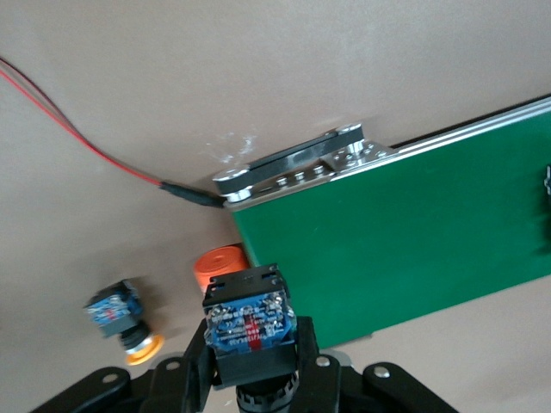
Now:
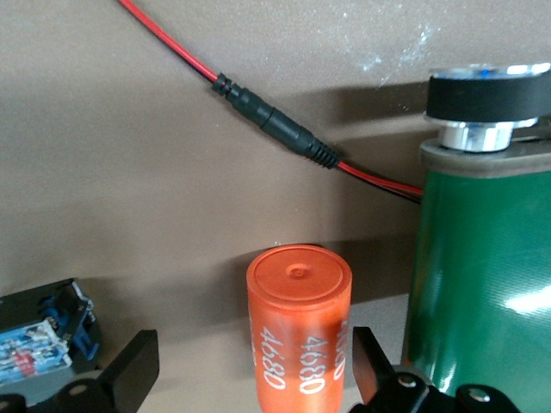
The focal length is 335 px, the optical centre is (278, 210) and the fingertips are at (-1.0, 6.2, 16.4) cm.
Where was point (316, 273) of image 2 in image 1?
[224, 258]
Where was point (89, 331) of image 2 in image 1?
[137, 302]
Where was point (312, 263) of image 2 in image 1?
[224, 254]
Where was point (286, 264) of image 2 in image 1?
[213, 257]
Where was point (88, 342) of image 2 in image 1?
[136, 306]
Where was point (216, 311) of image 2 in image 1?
[192, 286]
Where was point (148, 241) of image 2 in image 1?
[153, 256]
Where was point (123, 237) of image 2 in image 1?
[142, 257]
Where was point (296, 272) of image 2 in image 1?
[216, 259]
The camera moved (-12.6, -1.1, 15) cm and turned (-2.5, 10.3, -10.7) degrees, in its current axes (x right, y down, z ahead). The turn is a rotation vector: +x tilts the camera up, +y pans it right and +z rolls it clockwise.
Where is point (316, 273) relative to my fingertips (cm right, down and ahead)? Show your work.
In image 1: (224, 258)
Lens distortion: small
Corrected for the turn = (224, 258) rotated by (2.5, -10.3, 10.7) degrees = (153, 228)
Shift in x = 153 − 316 = -163 px
Pixels from centre = 153 − 278 = -125 px
Depth = (focal length × move right − pixels from centre × move ahead) / shift = (335 × (-12.6) − (-125) × 15) / (-163) = (-4221 − (-1875)) / (-163) = -2346 / (-163) = 14.4 cm
Right of the camera = (x − centre x) × depth / focal length = (316 − 278) × 14.4 / 335 = 1.6 cm
Down from the camera = (y − centre y) × depth / focal length = (273 − 210) × 14.4 / 335 = 2.7 cm
From the fingertips = (right, down, depth) − fingertips = (1.6, 2.7, 14.4) − (-1.0, 6.2, 16.4) = (2.6, -3.5, -2.0) cm
Between the fingers? no
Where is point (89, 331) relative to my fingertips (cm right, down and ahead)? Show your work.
In image 1: (137, 302)
Lens distortion: small
Corrected for the turn = (137, 302) rotated by (2.5, -10.3, 10.7) degrees = (46, 259)
Shift in y = 259 − 331 = -72 px
Pixels from centre = 259 − 210 = 49 px
Depth = (focal length × move down − pixels from centre × move ahead) / shift = (335 × (-1.1) − 49 × 15) / (-72) = (-368.5 − 735) / (-72) = -1103.5 / (-72) = 15.3 cm
Right of the camera = (x − centre x) × depth / focal length = (89 − 278) × 15.3 / 335 = -8.6 cm
Down from the camera = (y − centre y) × depth / focal length = (331 − 210) × 15.3 / 335 = 5.5 cm
From the fingertips = (right, down, depth) − fingertips = (-8.6, 5.5, 15.3) − (-1.0, 6.2, 16.4) = (-7.6, -0.7, -1.1) cm
Between the fingers? no
